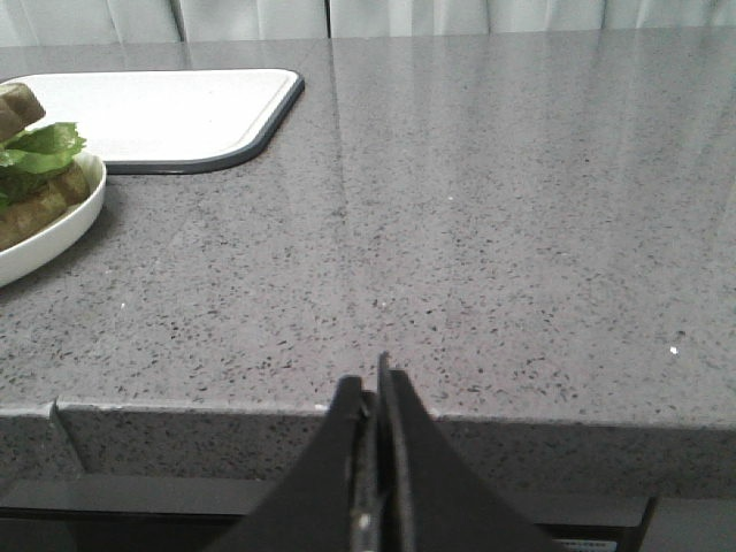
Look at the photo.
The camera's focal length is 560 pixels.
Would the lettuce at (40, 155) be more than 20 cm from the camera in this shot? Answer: Yes.
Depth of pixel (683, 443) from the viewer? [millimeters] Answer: 186 mm.
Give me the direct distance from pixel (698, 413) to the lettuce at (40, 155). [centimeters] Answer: 30.7 cm.
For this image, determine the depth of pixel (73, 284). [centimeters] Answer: 26.8 cm.
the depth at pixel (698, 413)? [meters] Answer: 0.187 m.
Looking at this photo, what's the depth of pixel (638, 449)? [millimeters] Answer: 189 mm.
